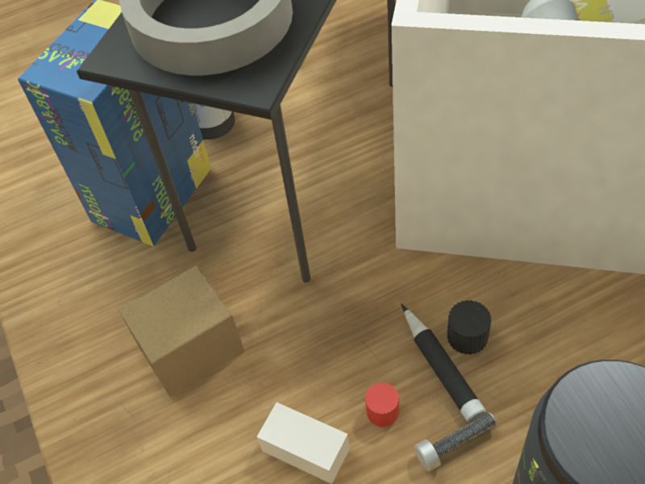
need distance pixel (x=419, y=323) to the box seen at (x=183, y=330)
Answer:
Approximately 16.8 centimeters.
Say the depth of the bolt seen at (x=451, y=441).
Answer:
Approximately 53.7 centimeters.
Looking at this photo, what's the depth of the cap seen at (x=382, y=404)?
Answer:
Approximately 54.6 centimeters.
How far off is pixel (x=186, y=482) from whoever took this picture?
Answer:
Approximately 54.9 centimeters.
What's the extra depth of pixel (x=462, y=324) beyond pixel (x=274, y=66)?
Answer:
Approximately 10.5 centimeters.
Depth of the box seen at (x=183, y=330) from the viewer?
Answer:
Approximately 55.7 centimeters.
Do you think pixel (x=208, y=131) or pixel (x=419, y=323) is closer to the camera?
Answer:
Pixel (x=419, y=323).
